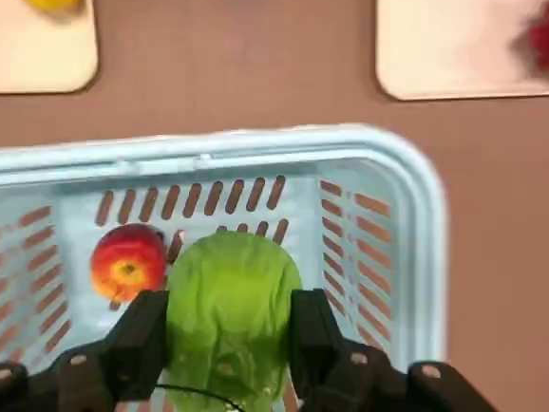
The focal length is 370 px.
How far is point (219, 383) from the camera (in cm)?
12.0
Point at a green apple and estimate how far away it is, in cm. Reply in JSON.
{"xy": [231, 308], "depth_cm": 12.2}
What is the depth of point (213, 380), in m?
0.120
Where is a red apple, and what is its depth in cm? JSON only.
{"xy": [125, 262], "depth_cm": 31.8}
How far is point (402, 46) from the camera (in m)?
0.373
